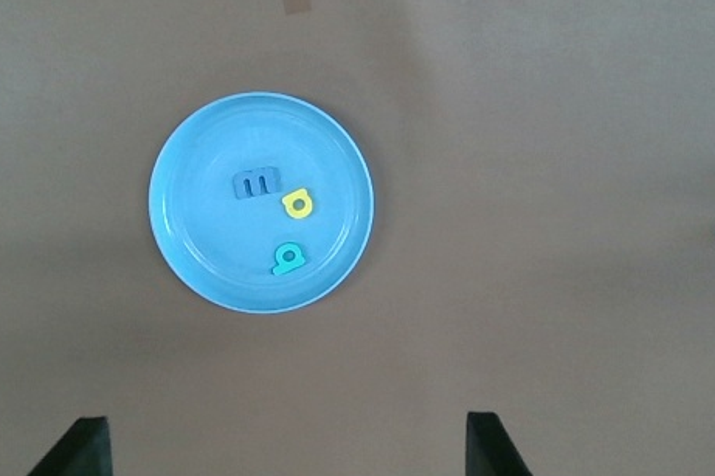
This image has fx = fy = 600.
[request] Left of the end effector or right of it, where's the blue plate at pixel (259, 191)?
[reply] left
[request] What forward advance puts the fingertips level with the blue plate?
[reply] 0.388 m
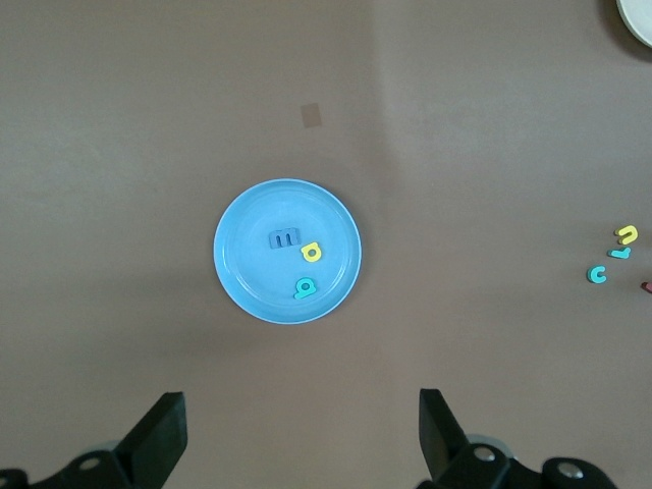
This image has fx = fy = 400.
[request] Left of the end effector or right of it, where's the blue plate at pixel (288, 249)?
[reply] left
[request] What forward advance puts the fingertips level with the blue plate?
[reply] 0.389 m
